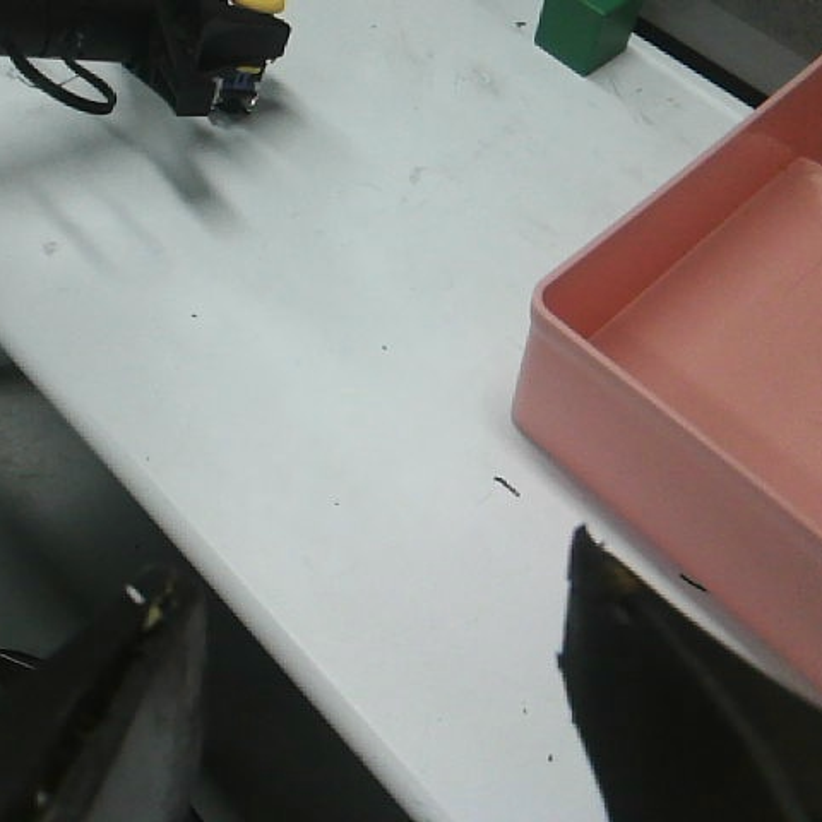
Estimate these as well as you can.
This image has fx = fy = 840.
<question>If the gripper were to line up with the pink bin at pixel (x=720, y=367), would it shift left or right? Tell me briefly.</question>
<answer>The pink bin at pixel (x=720, y=367)? right.</answer>
<question>What advance is still needed to bring the fingertips level with the pink bin at pixel (x=720, y=367)? [m] Tell me briefly.</question>
<answer>Around 0.343 m forward.</answer>
